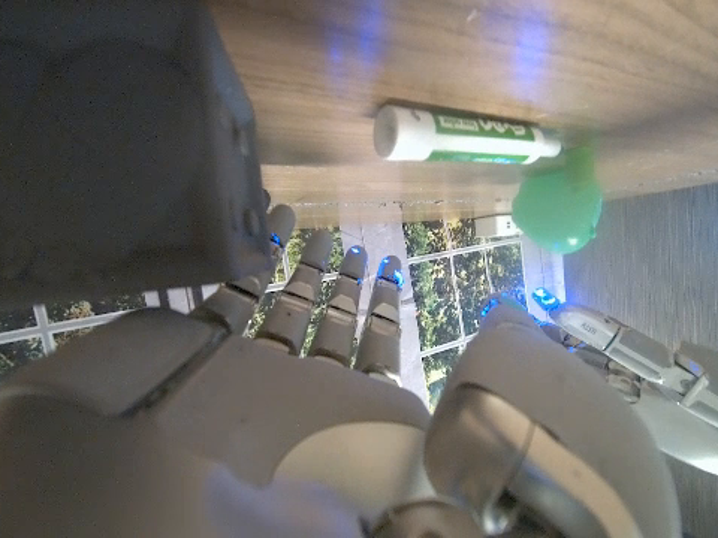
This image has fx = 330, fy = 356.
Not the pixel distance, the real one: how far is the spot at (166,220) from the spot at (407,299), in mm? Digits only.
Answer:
668
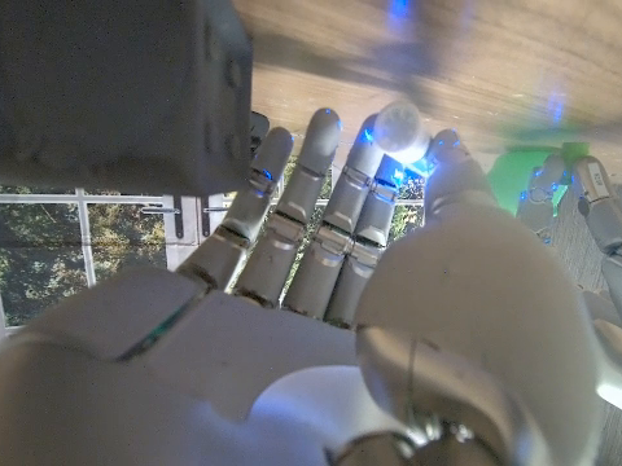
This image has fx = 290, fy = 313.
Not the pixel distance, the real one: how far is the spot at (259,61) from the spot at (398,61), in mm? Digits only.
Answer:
62
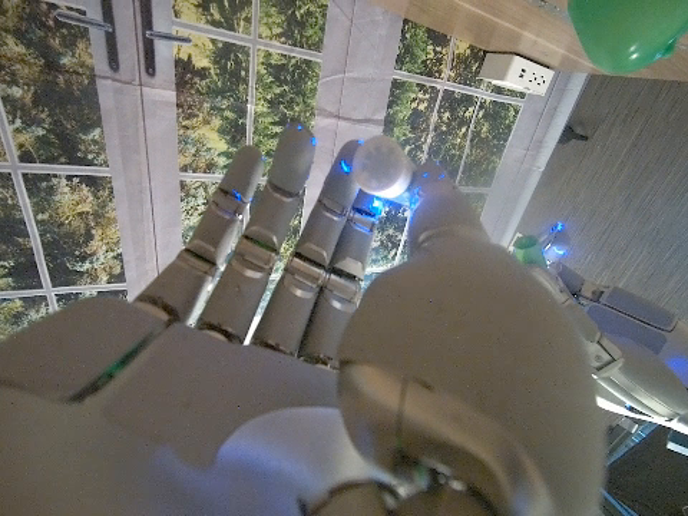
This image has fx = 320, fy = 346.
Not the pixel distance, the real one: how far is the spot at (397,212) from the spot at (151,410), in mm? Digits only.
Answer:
739
